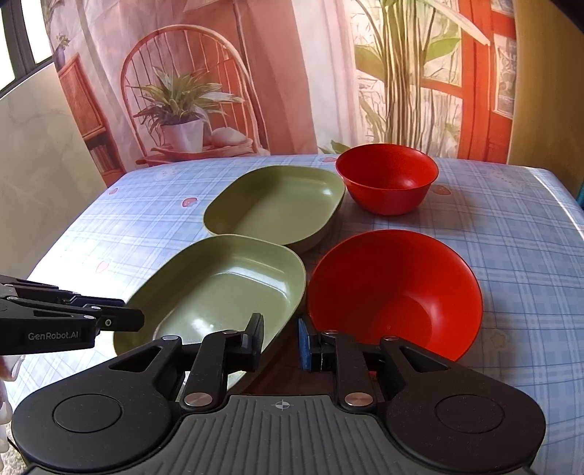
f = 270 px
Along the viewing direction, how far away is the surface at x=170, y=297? roughly 21.5 cm
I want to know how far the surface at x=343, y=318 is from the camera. roughly 19.6 cm
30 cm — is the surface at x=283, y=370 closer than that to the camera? yep
